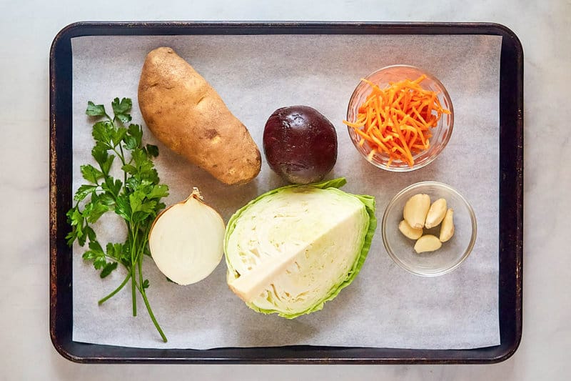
### what length is the dark metal baking tray
A: 286 mm B: 452 mm C: 716 mm
B

### Check the length of the brown potato.
A: 71 mm B: 301 mm C: 146 mm
C

### teleop here, will the brown potato fit between the pads at 37 mm open?
A: Yes B: No
B

### Please tell me the depth of the parsley sprig as seen from the camera.
A: 543 mm B: 381 mm C: 775 mm
C

### Need depth of the white parchment paper from the camera.
A: 1639 mm B: 800 mm
B

### Not the length, the width: how wide is the white parchment paper?
A: 1125 mm B: 573 mm C: 409 mm D: 803 mm
C

